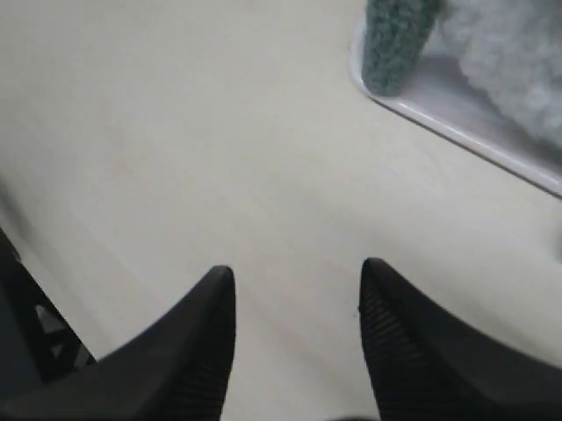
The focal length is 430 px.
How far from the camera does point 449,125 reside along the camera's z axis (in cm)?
24.2

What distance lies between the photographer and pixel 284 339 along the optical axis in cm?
27.7

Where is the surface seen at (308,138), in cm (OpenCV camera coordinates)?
(1.9, -3.6, 28.5)

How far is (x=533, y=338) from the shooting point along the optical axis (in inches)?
8.38

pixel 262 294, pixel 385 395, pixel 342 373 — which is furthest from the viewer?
pixel 262 294

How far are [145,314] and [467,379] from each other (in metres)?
0.31

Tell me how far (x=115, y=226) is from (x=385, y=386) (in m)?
0.31

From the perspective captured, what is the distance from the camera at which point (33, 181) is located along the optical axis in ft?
1.40

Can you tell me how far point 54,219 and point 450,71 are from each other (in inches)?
14.05

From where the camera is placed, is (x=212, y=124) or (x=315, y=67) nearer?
(x=315, y=67)

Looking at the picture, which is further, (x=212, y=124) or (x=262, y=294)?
(x=212, y=124)

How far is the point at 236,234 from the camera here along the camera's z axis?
0.30 meters

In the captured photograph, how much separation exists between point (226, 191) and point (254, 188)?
0.94 inches

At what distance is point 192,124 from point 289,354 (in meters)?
0.18

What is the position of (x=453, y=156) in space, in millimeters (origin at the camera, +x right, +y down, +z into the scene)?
(96, -20, 241)

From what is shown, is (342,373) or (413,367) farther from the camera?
(342,373)

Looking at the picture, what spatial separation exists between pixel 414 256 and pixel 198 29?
23.7cm

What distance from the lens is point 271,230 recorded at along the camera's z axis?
291 mm

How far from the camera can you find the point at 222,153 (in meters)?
0.32

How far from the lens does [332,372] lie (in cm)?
25.9

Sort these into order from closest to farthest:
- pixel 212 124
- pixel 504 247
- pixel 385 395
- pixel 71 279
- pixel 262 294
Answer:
pixel 385 395 < pixel 504 247 < pixel 262 294 < pixel 212 124 < pixel 71 279

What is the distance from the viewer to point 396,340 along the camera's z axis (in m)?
0.09

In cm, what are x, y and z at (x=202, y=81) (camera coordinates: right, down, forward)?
(-6.0, -8.7, 33.5)
